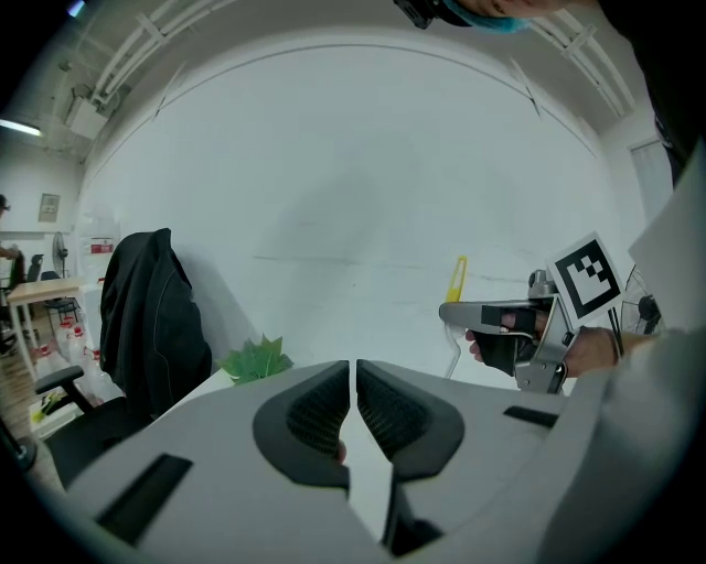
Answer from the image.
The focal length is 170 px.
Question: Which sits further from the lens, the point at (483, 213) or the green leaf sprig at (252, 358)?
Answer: the point at (483, 213)

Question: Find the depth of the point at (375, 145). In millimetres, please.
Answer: 459 mm

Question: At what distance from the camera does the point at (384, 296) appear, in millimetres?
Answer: 502 mm

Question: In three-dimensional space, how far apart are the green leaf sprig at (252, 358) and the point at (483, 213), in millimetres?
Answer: 825 mm

